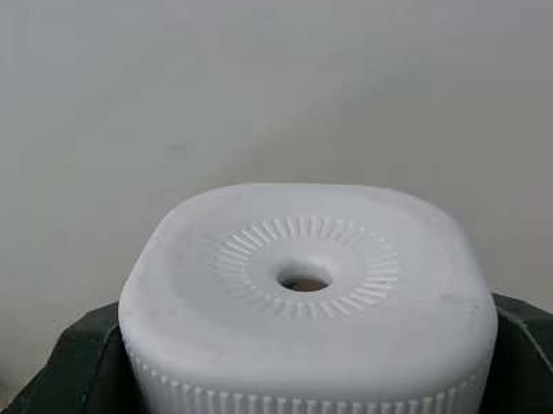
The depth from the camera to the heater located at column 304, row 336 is 7.0 centimetres.
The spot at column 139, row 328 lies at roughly 7.2 centimetres from the camera.
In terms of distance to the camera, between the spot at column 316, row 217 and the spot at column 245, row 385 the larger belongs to the spot at column 316, row 217.
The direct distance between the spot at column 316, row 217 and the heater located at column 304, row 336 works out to 3.4 centimetres.
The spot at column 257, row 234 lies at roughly 9.5 centimetres from the camera.
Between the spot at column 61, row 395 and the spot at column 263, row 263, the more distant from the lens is the spot at column 263, row 263.
